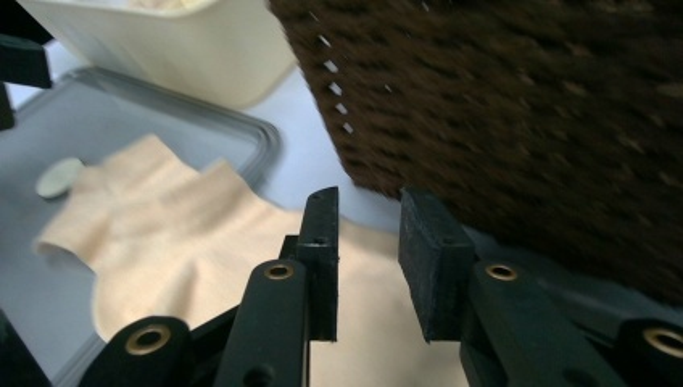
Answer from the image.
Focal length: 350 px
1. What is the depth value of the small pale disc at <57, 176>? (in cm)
Around 25.2 centimeters.
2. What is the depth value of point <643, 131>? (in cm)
Around 8.1 centimeters.
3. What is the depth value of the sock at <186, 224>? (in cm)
Around 18.9 centimeters.
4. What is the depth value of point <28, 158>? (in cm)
Around 28.7 centimeters.
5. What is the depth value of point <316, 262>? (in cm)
Around 7.4 centimeters.
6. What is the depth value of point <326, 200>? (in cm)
Around 9.4 centimeters.
